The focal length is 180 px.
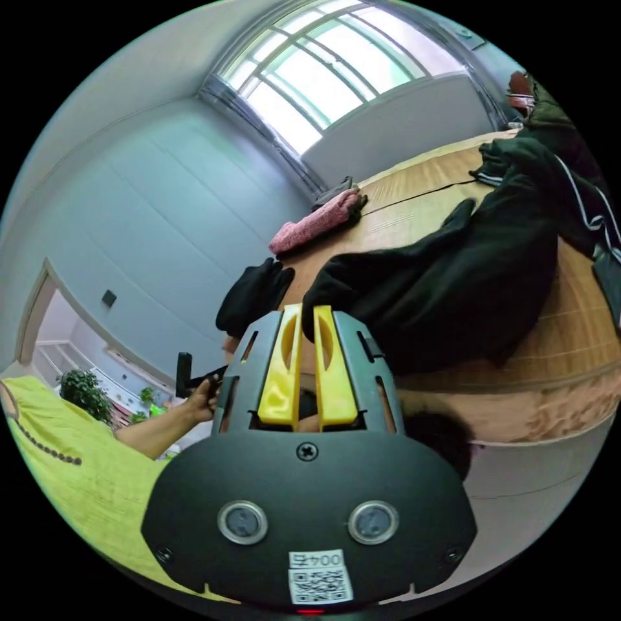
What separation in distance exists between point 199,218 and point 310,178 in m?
1.443

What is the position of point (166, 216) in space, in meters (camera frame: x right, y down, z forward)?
(-1.212, -0.834, 1.078)

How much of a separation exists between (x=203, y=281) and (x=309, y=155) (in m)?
1.934

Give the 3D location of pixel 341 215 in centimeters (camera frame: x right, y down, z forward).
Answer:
(13.5, -45.4, 73.8)

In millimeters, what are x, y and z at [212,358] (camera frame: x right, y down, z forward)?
(-804, 332, 1315)

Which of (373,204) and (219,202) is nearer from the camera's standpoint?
(373,204)

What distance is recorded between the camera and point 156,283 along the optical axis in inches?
41.41

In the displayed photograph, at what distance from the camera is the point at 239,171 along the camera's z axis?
60.33 inches

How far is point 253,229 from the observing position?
1653 mm

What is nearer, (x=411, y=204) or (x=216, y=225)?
(x=411, y=204)

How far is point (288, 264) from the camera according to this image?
0.977 m

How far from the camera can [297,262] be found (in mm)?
916

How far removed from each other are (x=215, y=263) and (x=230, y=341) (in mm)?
920

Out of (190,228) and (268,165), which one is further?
(268,165)

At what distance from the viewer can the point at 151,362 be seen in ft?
3.254

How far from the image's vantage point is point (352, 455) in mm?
43

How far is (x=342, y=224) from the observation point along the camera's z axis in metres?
0.797

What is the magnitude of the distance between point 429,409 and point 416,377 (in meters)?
0.054

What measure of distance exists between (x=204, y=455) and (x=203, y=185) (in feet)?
6.747

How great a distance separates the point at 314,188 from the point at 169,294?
2.044m

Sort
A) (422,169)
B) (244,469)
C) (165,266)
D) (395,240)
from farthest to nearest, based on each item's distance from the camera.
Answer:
1. (165,266)
2. (422,169)
3. (395,240)
4. (244,469)

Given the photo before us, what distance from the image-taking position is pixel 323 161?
171.5 centimetres

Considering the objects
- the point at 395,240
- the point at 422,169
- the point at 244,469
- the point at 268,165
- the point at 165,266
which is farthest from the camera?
the point at 268,165
